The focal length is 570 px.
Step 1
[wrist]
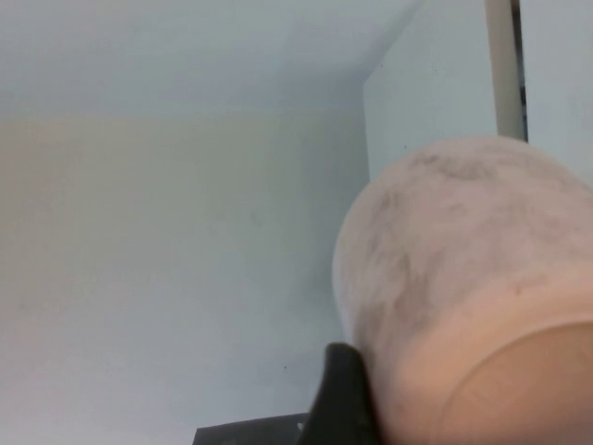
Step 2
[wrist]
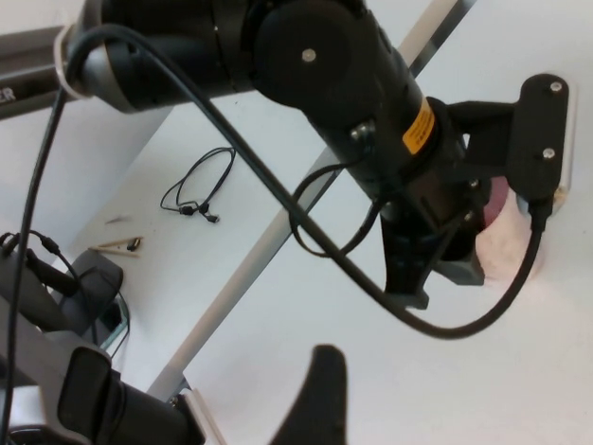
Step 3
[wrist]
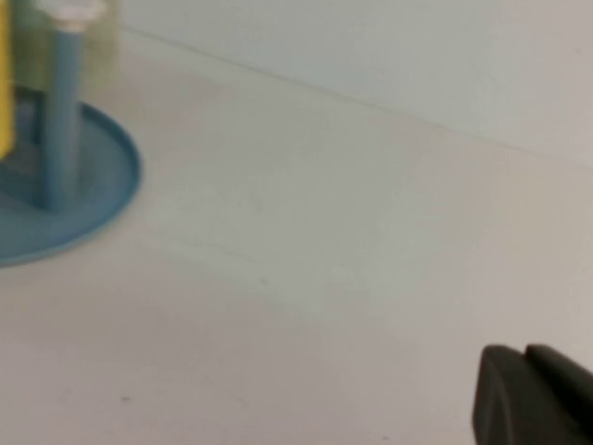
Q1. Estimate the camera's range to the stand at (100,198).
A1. 0.40 m

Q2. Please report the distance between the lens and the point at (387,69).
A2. 0.58 m

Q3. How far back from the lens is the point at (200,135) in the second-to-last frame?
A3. 1.09 m

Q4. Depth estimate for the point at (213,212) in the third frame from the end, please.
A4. 1.42 m

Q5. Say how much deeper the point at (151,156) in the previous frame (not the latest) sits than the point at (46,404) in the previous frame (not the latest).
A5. 0.73 m

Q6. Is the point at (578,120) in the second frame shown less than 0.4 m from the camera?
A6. no

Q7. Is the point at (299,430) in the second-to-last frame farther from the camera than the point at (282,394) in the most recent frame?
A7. no

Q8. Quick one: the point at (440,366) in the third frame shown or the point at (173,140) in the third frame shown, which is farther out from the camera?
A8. the point at (173,140) in the third frame shown

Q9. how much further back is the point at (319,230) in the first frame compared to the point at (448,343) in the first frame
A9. 1.38 m

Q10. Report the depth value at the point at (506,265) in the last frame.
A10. 0.46 m

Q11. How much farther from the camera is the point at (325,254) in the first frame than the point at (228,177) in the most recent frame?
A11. 1.03 m

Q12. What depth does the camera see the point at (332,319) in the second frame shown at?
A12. 0.57 m

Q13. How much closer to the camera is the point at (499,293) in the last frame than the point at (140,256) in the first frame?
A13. 0.94 m

